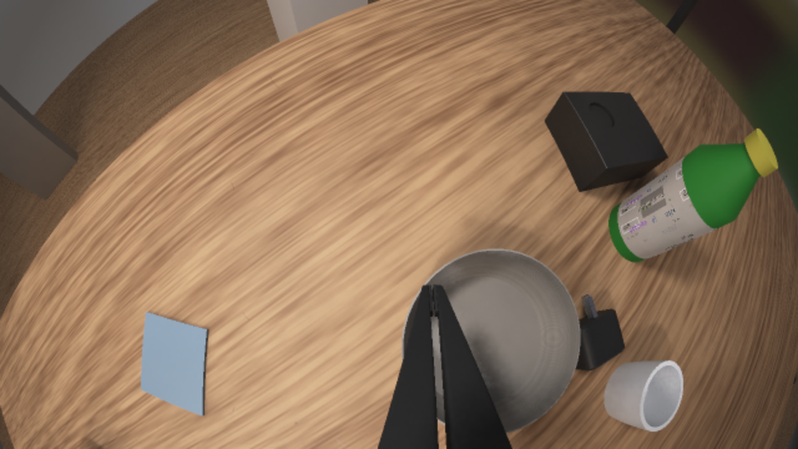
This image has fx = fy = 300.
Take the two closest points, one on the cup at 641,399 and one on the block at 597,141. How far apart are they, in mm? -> 166
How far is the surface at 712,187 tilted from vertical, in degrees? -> 27
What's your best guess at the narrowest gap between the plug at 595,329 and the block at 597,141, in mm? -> 99
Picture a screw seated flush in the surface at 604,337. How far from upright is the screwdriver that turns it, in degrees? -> 0
